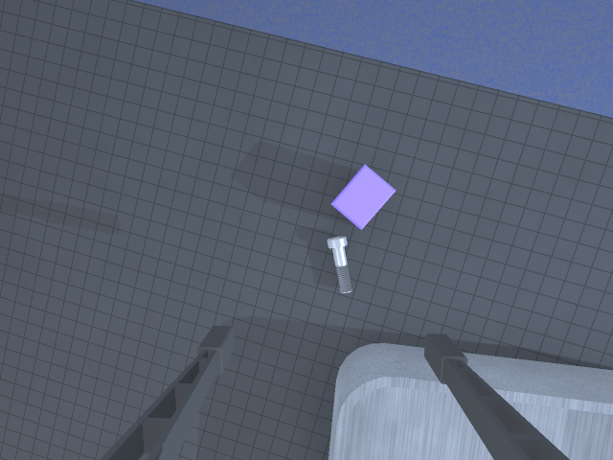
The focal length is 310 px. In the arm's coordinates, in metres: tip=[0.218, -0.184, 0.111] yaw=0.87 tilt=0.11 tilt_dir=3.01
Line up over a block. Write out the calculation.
Block: at (363, 196)
Where the gripper would land: (330, 288)
Error right in the picture ≈ 0.021 m
Error up in the picture ≈ 0.076 m
Picture right, in the arm's axes = (cos(yaw), sin(yaw)) = (cos(0.87), sin(0.87)) = (0.645, 0.764)
Picture up, in the arm's axes = (-sin(yaw), cos(yaw)) = (-0.764, 0.645)
Move = error right × picture right + error up × picture up = 0.021 × (0.645, 0.764) + 0.076 × (-0.764, 0.645) = (-0.045, 0.065) m
New position = tip + move = (0.218, -0.184) + (-0.045, 0.065) = (0.173, -0.119) m
Distance to move = √((-0.045)² + 0.065²) = 0.079 m
Lined up before moving (within 0.02 m)? 0.079 ≥ 0.02, so no
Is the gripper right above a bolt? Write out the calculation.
Bolt: at (340, 262)
Where the gripper would land: (330, 288)
Error right in the picture ≈ 0.008 m
Error up in the picture ≈ 0.025 m
Picture right, in the arm's axes = (cos(yaw), sin(yaw)) = (cos(0.87), sin(0.87)) = (0.645, 0.764)
Picture up, in the arm's axes = (-sin(yaw), cos(yaw)) = (-0.764, 0.645)
Move = error right × picture right + error up × picture up = 0.008 × (0.645, 0.764) + 0.025 × (-0.764, 0.645) = (-0.014, 0.022) m
New position = tip + move = (0.218, -0.184) + (-0.014, 0.022) = (0.204, -0.162) m
Distance to move = √((-0.014)² + 0.022²) = 0.026 m
Lined up (within 0.02 m)? 0.026 ≥ 0.02, so no
